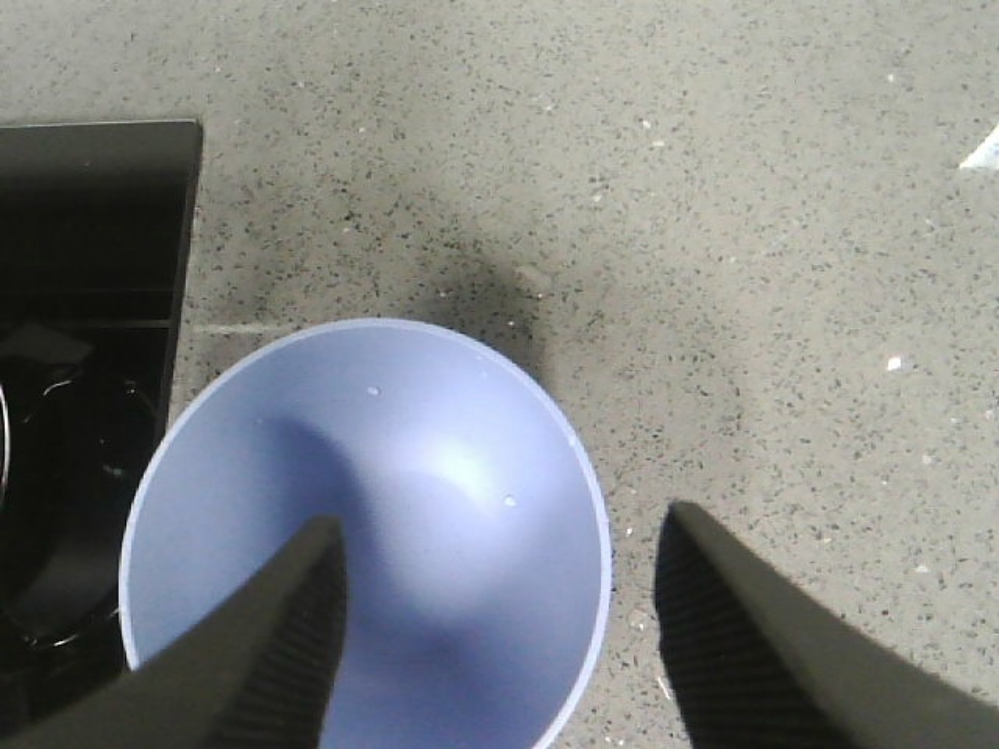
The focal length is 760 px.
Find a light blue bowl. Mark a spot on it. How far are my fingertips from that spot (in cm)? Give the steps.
Where the fingertips would meet: pixel (510, 565), depth ≈ 11.7 cm
Light blue bowl: pixel (397, 428), depth ≈ 29.9 cm
Ahead = object depth - fingertip depth = 29.9 - 11.7 = 18.2 cm
Right of the fingertips ≈ -4.3 cm
Down from the fingertips ≈ -0.4 cm
Straight-line distance = sqrt(ahead^2 + right^2 + down^2) = sqrt(18.2^2 + (-4.3)^2 + (-0.4)^2) = 18.7 cm
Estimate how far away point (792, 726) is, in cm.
7.0
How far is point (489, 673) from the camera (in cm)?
24.8
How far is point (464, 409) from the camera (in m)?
0.28
